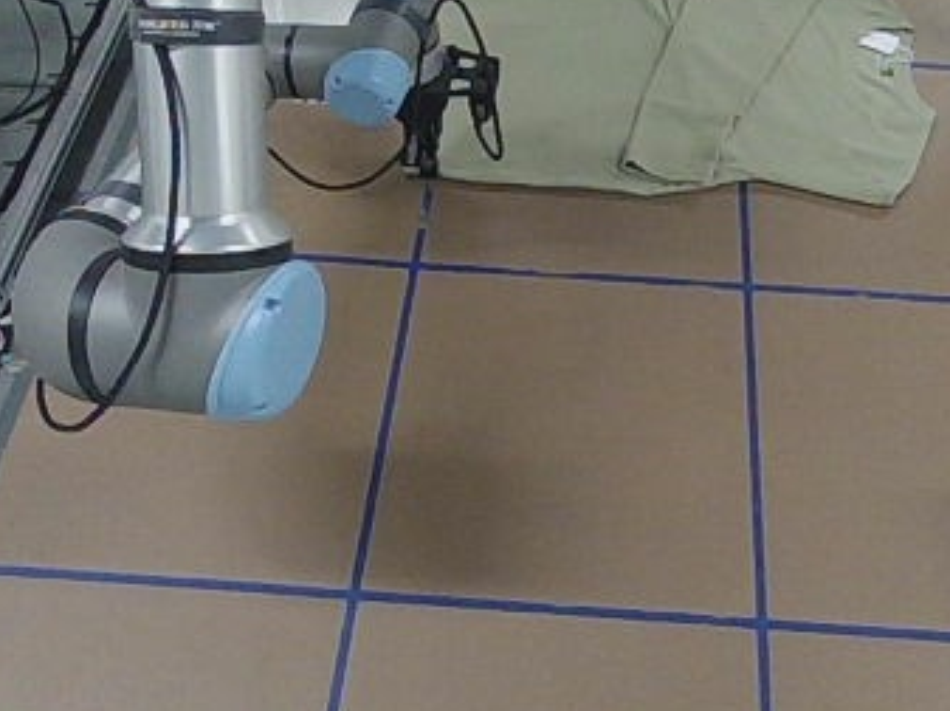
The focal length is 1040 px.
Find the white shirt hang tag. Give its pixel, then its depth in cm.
(878, 40), 147.3 cm
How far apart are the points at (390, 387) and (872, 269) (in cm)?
58.8
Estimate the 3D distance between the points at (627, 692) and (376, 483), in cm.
32.9
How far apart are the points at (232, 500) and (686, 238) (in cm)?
60.3
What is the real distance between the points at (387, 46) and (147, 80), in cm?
36.6
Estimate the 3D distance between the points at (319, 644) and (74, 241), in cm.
45.2
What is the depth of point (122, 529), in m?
1.060
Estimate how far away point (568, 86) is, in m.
1.434
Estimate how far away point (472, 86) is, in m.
1.164
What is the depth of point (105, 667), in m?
0.980
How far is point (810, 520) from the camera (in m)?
1.067
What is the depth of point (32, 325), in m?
0.731
